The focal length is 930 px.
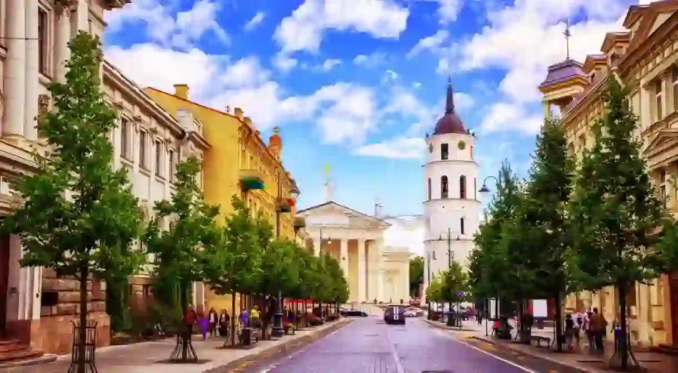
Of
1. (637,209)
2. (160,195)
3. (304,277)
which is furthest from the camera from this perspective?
(304,277)

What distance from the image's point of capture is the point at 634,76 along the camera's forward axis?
1452 inches

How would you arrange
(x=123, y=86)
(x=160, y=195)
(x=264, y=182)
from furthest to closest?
1. (x=264, y=182)
2. (x=160, y=195)
3. (x=123, y=86)

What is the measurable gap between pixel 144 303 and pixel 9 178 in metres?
17.0

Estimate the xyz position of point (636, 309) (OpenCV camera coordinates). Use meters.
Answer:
(12.16, 5.02, 37.97)

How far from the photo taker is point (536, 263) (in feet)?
112

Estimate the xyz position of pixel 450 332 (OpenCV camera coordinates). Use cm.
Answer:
(736, 962, 6144)

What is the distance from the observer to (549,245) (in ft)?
110

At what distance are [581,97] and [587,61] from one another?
2.39 m

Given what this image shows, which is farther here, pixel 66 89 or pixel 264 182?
pixel 264 182

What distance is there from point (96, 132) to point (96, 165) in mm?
783

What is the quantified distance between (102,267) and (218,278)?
1411 centimetres

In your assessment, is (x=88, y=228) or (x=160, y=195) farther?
(x=160, y=195)

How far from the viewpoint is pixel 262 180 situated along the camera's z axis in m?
63.0

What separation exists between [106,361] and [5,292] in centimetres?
336

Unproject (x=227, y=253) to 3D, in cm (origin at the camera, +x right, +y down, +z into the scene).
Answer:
(-393, 234, 3266)

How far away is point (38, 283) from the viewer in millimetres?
26125

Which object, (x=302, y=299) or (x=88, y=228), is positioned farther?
(x=302, y=299)

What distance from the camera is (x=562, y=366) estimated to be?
26172 mm

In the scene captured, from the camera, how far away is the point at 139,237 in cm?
2088

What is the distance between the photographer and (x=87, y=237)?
19.0 m

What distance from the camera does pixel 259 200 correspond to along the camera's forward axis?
71.5 m

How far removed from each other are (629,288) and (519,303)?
2036 centimetres
